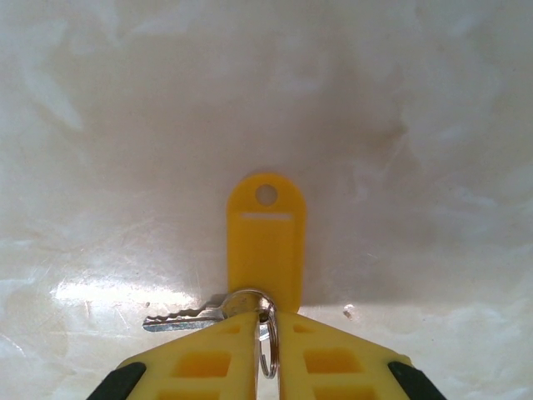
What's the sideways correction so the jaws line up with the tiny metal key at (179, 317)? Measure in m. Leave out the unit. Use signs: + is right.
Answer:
-0.028
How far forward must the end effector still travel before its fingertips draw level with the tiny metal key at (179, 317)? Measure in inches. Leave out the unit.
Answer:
0.3
